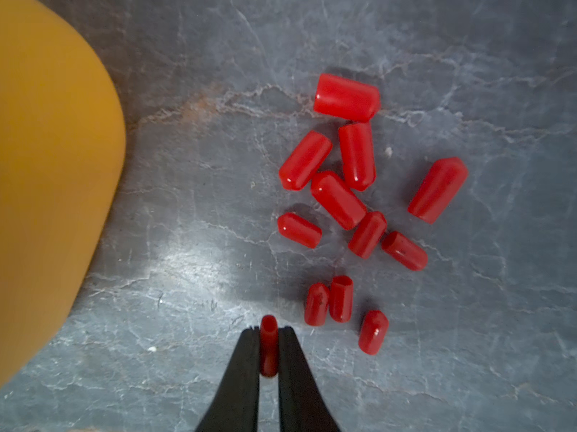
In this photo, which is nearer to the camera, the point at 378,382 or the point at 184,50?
the point at 184,50

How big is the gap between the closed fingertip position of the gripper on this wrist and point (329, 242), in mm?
47

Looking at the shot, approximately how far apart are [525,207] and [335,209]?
3.15 inches

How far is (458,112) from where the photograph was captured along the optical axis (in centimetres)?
9.9

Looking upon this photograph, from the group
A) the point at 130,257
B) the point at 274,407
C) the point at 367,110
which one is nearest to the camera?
the point at 367,110

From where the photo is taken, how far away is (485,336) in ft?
0.404

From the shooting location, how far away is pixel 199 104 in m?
0.094

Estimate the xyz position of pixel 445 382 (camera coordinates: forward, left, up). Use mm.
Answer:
(129, -77, -76)

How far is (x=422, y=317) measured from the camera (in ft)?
0.393

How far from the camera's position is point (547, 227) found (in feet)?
0.365

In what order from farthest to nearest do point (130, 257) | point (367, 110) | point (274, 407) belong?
point (274, 407)
point (130, 257)
point (367, 110)

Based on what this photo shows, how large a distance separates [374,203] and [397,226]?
0.56 inches

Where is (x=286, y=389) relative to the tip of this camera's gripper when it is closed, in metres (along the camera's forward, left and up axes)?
(-0.029, -0.007, 0.004)

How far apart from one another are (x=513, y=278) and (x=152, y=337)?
0.559ft

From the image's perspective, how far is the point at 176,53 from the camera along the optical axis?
89mm

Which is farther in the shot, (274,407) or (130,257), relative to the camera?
(274,407)

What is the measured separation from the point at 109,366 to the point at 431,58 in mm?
198

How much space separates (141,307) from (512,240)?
0.559ft

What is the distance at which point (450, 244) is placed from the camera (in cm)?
11.2

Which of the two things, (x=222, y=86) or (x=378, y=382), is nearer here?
(x=222, y=86)

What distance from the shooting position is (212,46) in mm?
89

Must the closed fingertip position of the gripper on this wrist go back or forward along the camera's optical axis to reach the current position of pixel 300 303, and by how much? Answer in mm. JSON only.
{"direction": "forward", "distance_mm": 20}

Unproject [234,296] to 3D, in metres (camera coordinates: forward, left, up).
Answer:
(0.114, 0.026, -0.035)

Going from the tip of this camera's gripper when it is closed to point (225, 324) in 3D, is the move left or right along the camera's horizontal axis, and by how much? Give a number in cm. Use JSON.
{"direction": "left", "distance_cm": 2.4}

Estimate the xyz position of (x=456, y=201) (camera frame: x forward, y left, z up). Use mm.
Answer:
(107, -69, 6)

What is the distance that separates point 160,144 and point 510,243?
15.4 cm

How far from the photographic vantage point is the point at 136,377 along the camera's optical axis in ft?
0.406
